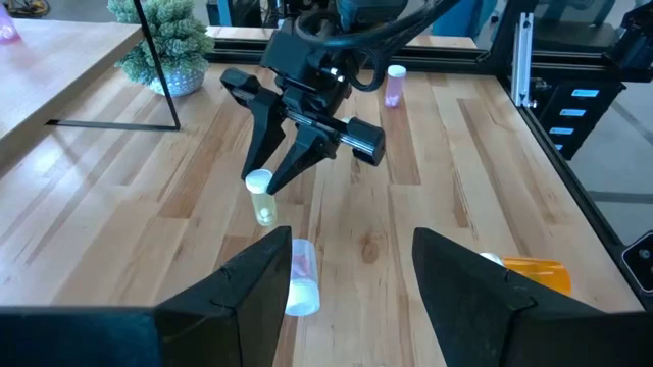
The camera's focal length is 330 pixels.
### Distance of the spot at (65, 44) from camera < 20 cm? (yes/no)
no

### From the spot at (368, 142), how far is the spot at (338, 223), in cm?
~10.7 cm

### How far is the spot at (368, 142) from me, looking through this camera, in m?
~0.302 m

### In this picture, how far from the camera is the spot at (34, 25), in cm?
~36.8 cm

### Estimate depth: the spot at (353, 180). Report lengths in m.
~0.413 m

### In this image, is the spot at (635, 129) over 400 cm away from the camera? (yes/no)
no

